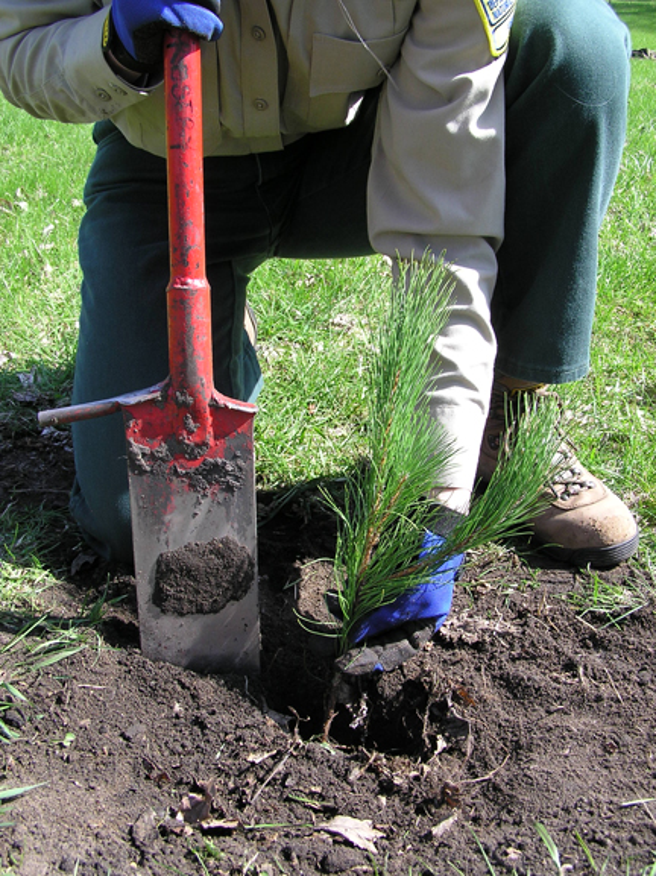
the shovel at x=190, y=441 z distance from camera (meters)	1.29
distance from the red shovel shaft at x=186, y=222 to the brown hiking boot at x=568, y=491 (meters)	0.66
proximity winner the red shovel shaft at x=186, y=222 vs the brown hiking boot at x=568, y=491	red shovel shaft
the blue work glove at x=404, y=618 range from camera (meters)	1.28
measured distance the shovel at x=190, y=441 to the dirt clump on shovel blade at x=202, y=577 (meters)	0.16
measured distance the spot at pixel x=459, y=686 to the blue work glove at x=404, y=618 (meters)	0.13
